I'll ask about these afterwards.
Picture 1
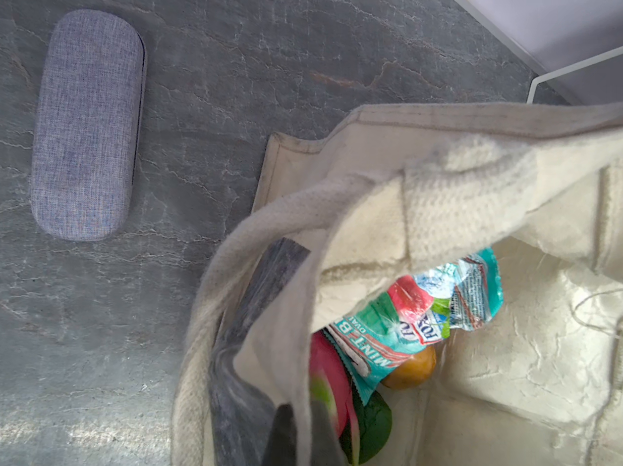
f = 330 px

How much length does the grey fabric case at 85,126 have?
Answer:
6.3 inches
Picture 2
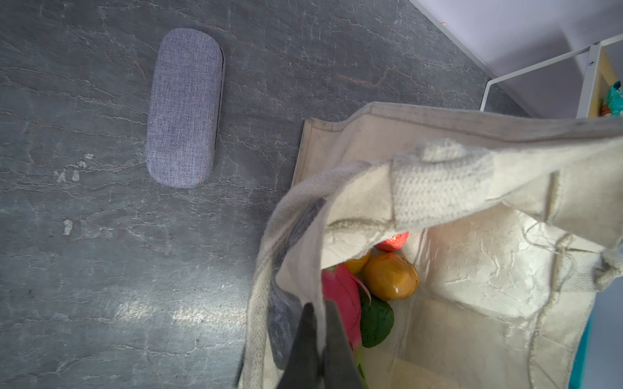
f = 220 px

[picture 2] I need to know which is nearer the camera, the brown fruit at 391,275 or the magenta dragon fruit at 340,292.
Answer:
the magenta dragon fruit
